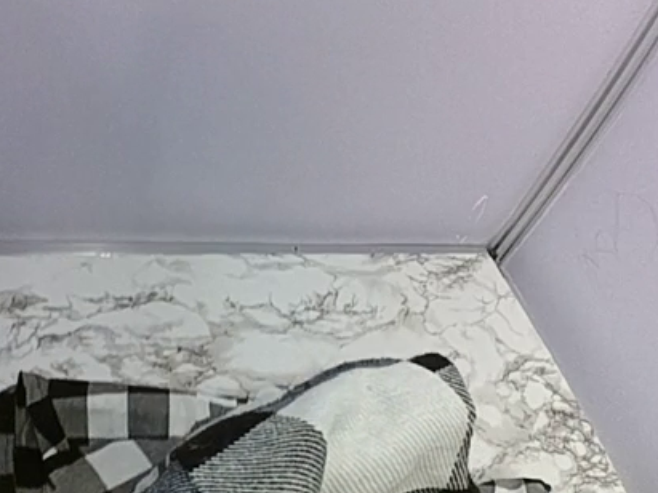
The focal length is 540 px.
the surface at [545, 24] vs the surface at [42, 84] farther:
The surface at [545, 24]
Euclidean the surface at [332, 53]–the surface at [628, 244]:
0.504 metres
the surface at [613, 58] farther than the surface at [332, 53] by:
0.137 metres
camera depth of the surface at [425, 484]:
0.109 metres
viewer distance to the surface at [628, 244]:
0.707 metres
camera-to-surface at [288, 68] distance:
0.532 metres
